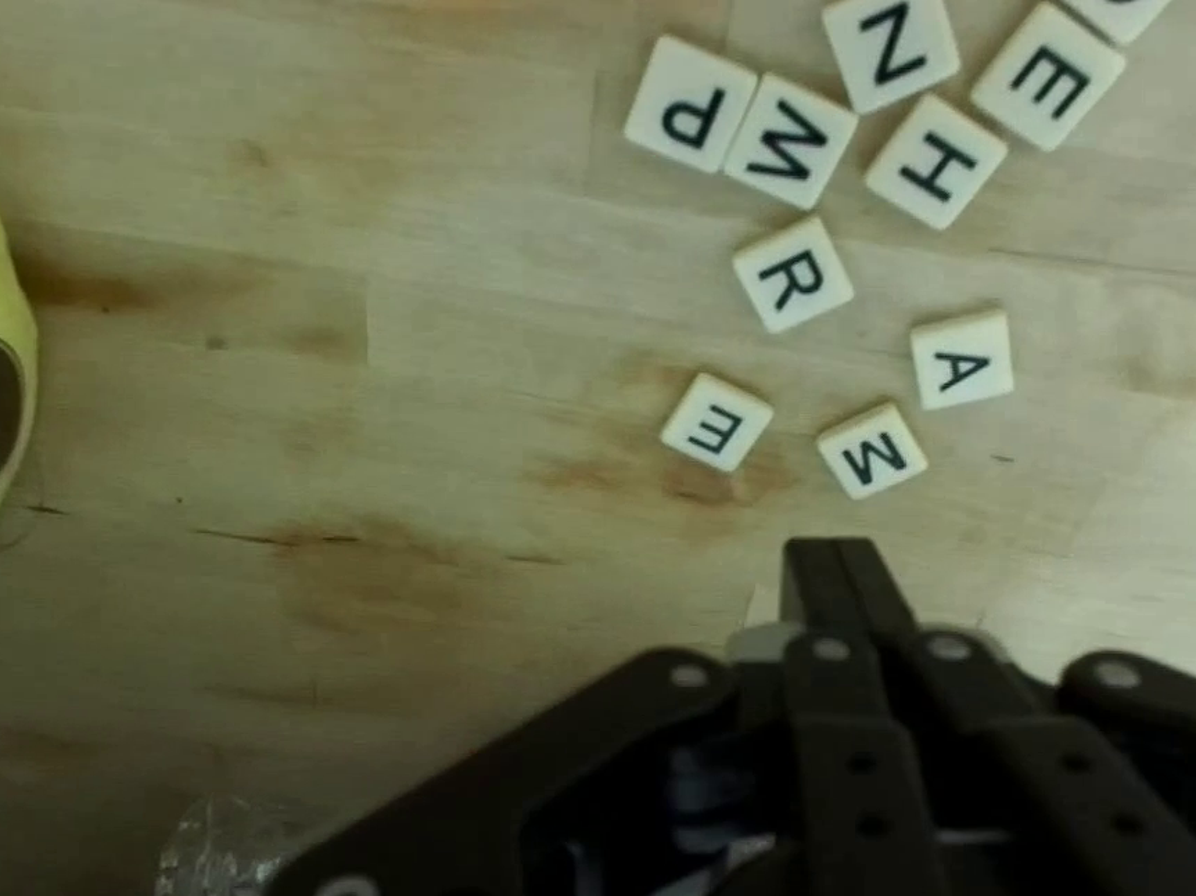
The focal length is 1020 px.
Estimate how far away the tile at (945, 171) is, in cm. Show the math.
Physical size ≈ 1.9 cm
Opposite edges: (893, 135), (976, 192)
Size in the image = √((976 − 893)² + (192 − 135)²) = 101 px
Depth = focal length × physical size ÷ size in the image = 1020 × 1.9 ÷ 101 = 19.2 cm
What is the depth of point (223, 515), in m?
0.251
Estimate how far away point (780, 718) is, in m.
0.120
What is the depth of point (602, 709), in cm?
11.2
